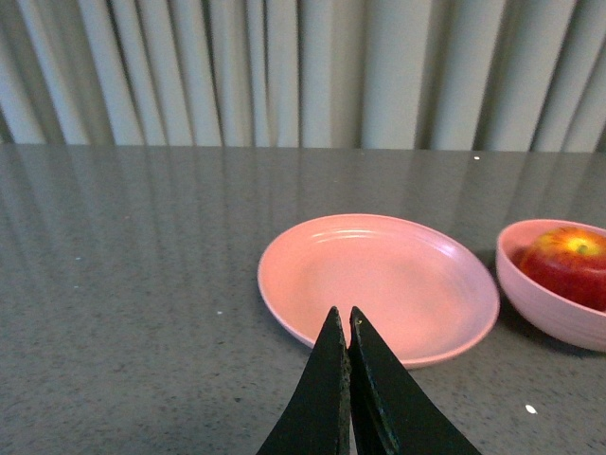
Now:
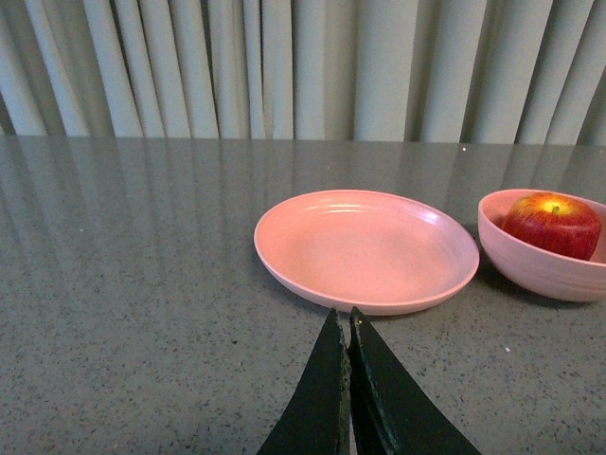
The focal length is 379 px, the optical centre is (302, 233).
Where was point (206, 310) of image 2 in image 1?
[209, 359]
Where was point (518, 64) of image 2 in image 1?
[535, 68]
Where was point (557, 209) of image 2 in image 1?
[584, 248]
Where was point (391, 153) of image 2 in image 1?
[400, 162]
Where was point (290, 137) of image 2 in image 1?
[295, 145]
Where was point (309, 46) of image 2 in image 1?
[315, 51]
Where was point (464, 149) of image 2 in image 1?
[477, 158]
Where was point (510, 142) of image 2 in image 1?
[525, 150]
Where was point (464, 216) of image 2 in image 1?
[479, 241]
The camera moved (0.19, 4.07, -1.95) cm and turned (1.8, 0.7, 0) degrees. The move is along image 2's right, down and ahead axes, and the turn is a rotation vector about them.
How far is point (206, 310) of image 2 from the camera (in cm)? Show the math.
Same point in image 1: (209, 359)
Lens distortion: small
With the camera's turn undone = (209, 359) rotated by (-1.8, -0.7, 0) degrees = (203, 373)
Shift in y = 373 - 310 = 63 px
Pixels from centre = 373 - 233 = 140 px
Depth = (focal length * move down - pixels from centre * move ahead) / shift = (379 * 4.07 - 140 * (-1.95)) / 63 = (1542.53 - (-273)) / 63 = 1815.53 / 63 = 28.8 cm
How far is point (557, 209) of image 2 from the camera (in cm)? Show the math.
Same point in image 1: (584, 248)
Lens distortion: small
With the camera's turn undone = (584, 248) rotated by (-1.8, -0.7, 0) degrees = (577, 260)
Shift in y = 260 - 209 = 51 px
Pixels from centre = 260 - 233 = 27 px
Depth = (focal length * move down - pixels from centre * move ahead) / shift = (379 * 4.07 - 27 * (-1.95)) / 51 = (1542.53 - (-52.65)) / 51 = 1595.18 / 51 = 31.3 cm
